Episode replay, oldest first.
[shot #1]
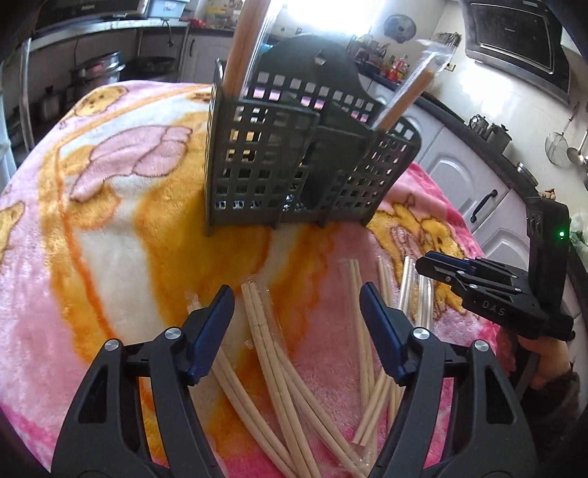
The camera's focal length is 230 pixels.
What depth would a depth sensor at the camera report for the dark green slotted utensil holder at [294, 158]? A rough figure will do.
150 millimetres.
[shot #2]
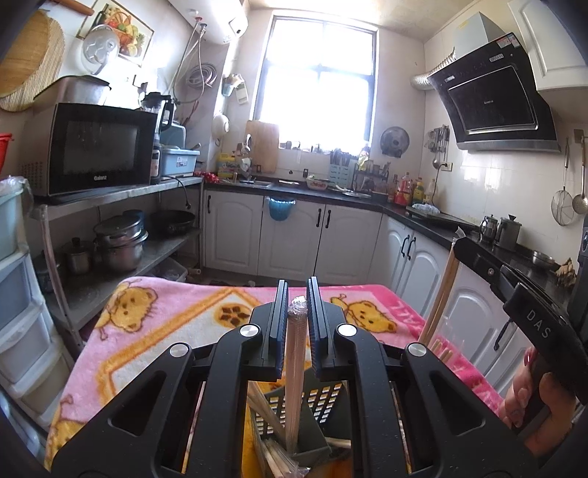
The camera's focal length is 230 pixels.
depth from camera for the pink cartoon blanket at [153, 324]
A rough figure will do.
385 millimetres.
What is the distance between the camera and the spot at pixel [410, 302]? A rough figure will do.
1010 millimetres.
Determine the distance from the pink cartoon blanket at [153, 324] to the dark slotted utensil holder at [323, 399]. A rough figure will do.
371 millimetres.
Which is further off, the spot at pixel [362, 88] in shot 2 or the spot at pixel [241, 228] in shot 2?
The spot at pixel [362, 88] in shot 2.
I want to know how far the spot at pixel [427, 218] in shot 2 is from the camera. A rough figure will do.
1055 millimetres.
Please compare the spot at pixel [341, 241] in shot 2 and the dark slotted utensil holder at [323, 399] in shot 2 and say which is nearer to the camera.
The dark slotted utensil holder at [323, 399] in shot 2.
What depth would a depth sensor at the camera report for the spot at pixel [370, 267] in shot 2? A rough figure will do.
1608 millimetres.
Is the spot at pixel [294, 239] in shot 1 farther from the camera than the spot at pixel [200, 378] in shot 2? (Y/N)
Y.
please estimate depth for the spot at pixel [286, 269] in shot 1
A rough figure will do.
175 millimetres.
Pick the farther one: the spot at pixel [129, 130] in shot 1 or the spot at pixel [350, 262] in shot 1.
The spot at pixel [129, 130] in shot 1.
